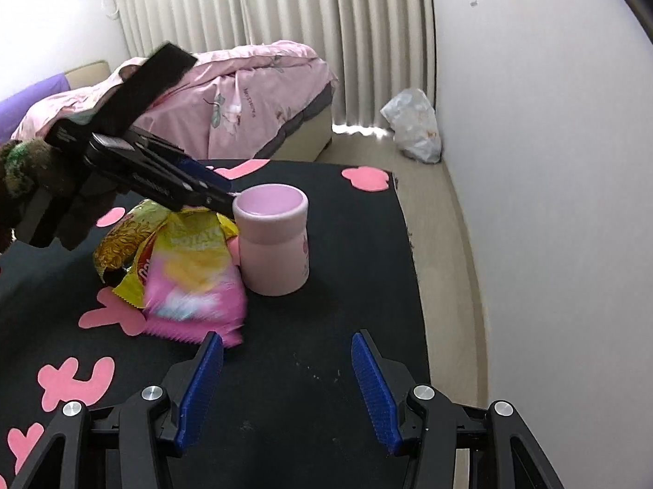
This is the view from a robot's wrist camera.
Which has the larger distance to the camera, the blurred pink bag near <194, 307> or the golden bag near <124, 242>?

the golden bag

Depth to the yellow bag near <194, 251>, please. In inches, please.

7.9 inches

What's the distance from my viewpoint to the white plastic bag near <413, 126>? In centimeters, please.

137.4 centimeters

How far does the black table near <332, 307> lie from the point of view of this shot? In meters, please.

0.195 meters

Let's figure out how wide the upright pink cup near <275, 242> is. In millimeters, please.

45 millimeters

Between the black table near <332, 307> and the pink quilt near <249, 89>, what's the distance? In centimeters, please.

71.7 centimeters

